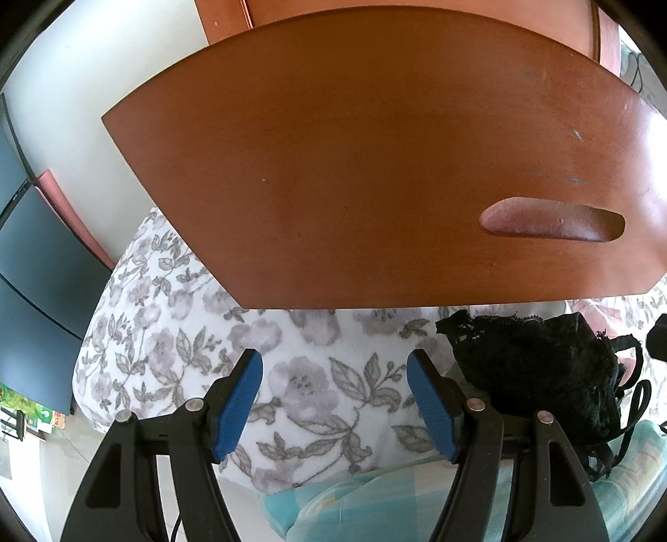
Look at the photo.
What distance is there between the spot at pixel 155,347 and the spot at pixel 485,183 in cm? -> Approx. 39.8 centimetres
what's the real distance the spot at pixel 239,372 to the spot at pixel 215,454
[cm] -> Approx. 4.0 centimetres
Find the depth of the spot at pixel 248,493. [cm] -> Approx. 17.6 centimetres
Not the pixel distance, the real one: how far is the spot at pixel 453,176 from the spot at pixel 248,493 in cm? -> Approx. 29.7 centimetres
Depth of the spot at pixel 155,347 from the viewer in cm? -> Approx. 29.2 centimetres
which one closer to camera, the spot at pixel 141,321 or the spot at pixel 239,372? -> The spot at pixel 239,372
Say the depth of the spot at pixel 485,183. [cm] -> Approx. 7.1 centimetres
